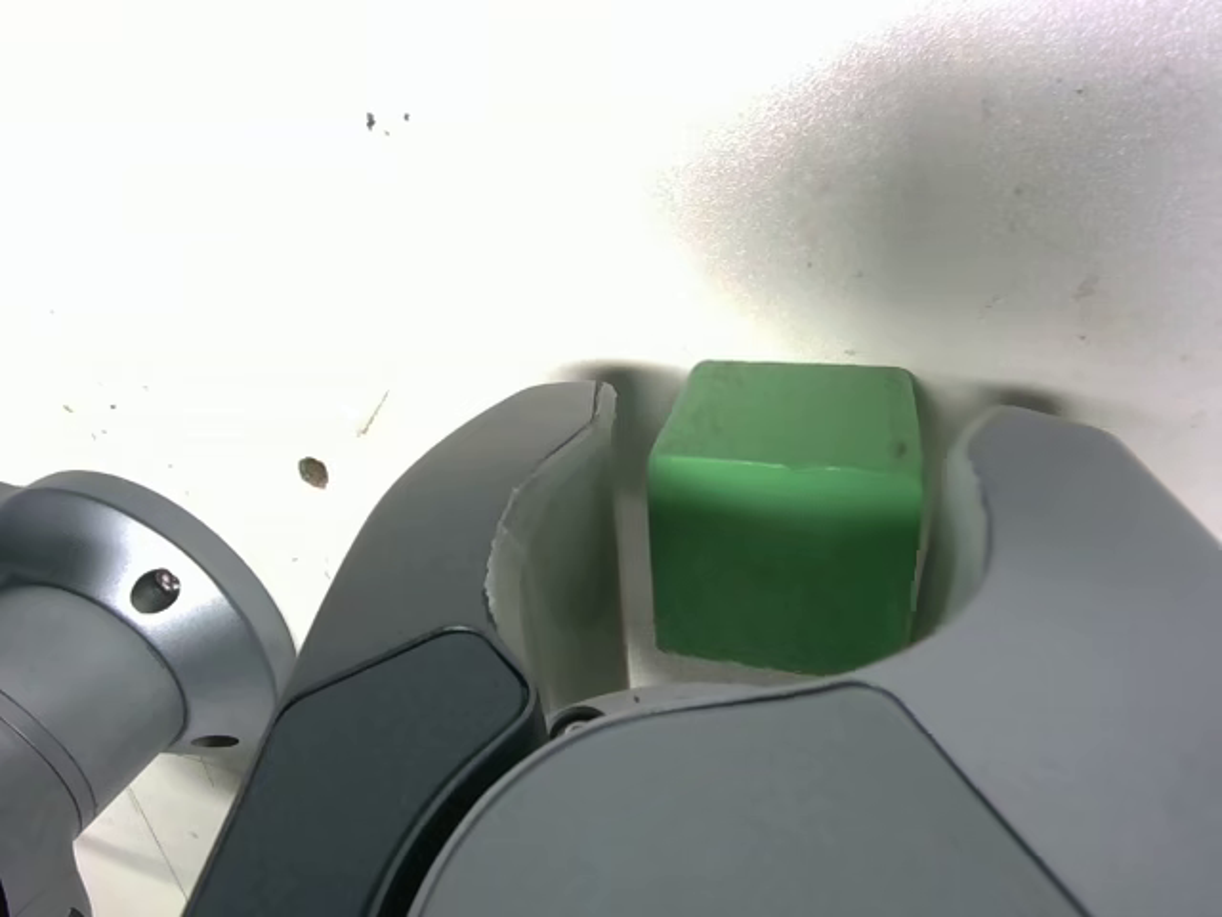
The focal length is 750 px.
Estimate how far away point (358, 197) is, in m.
0.149
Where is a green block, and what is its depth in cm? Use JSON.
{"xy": [787, 488], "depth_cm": 10.9}
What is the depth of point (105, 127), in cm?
15.8
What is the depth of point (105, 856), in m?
0.347
